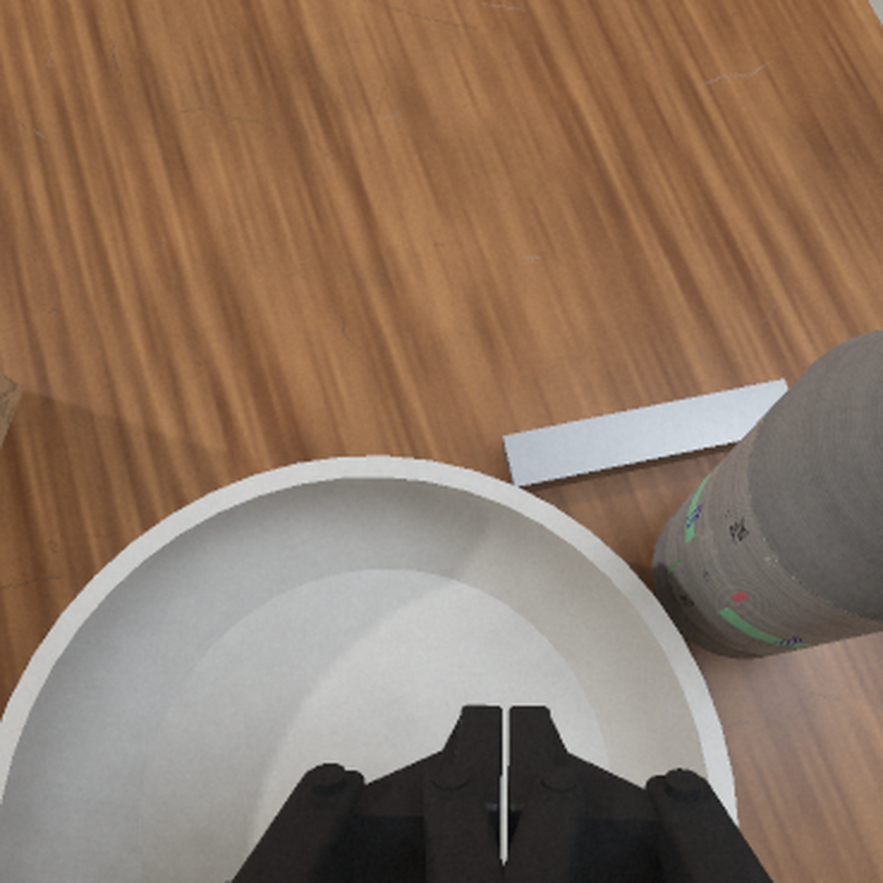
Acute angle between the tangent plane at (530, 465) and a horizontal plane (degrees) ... 0
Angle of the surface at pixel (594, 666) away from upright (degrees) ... 49
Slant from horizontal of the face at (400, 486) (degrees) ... 82
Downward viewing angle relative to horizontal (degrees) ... 69
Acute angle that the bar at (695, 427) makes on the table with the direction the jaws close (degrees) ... 13
